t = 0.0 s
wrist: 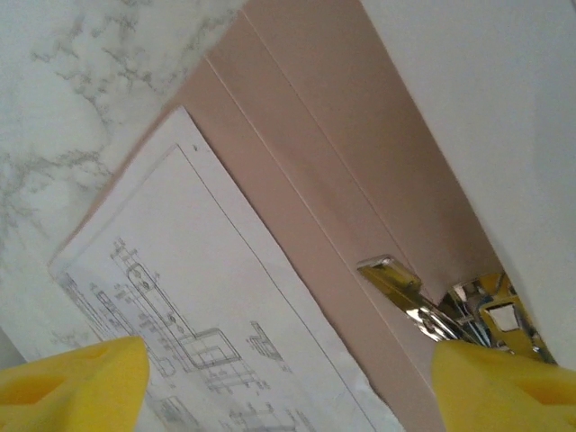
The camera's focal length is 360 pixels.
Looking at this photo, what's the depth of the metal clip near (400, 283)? 0.109 m.
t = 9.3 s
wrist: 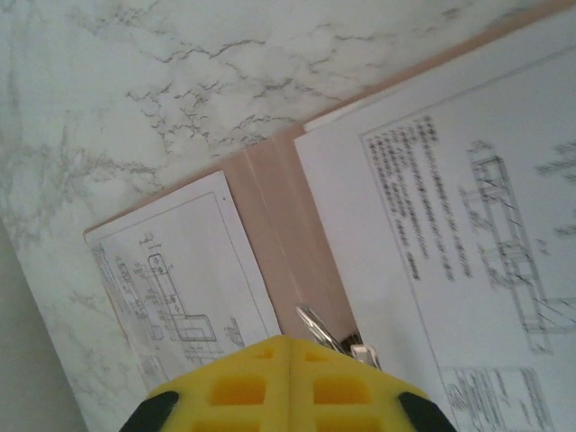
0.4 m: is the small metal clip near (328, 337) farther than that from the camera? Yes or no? No.
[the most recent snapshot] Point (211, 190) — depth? 0.208 m.
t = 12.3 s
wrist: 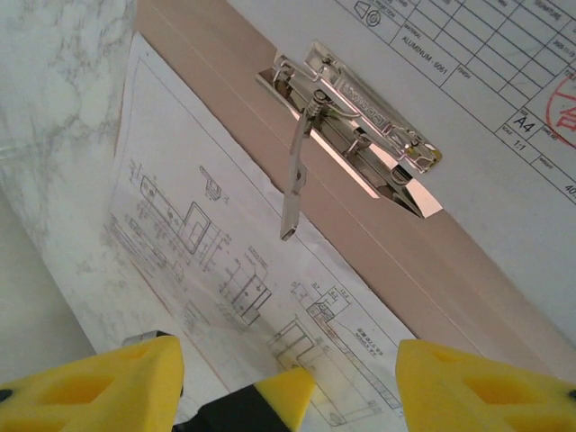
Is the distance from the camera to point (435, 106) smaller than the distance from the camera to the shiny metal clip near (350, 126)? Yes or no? Yes.
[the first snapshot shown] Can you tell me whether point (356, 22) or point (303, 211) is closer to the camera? Point (356, 22).
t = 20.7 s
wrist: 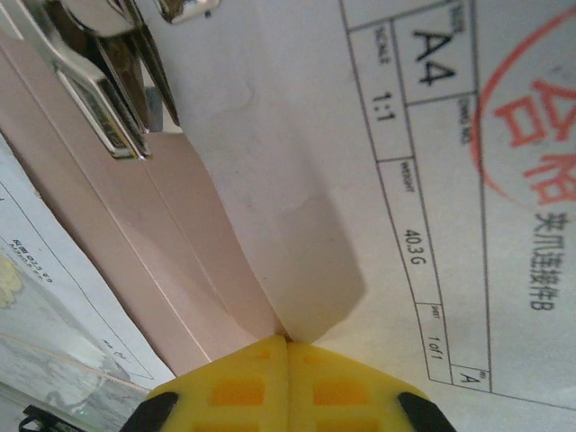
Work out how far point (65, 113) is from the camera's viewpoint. 0.078 m.
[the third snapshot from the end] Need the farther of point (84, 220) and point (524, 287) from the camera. Point (84, 220).
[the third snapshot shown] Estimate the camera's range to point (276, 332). 0.240 m.
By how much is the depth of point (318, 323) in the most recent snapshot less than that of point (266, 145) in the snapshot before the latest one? 0.105 m.
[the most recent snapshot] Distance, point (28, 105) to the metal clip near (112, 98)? 0.042 m.
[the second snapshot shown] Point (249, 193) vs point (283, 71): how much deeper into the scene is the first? 0.032 m.
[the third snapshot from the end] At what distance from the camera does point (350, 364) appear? 0.075 m.
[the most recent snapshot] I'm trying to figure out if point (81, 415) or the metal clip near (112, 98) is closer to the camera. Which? The metal clip near (112, 98).
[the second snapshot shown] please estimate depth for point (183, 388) 0.065 m.
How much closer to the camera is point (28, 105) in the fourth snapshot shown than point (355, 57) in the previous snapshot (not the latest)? 0.060 m.
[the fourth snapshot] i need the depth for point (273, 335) 0.096 m.
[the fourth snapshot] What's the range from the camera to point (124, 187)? 0.084 m.
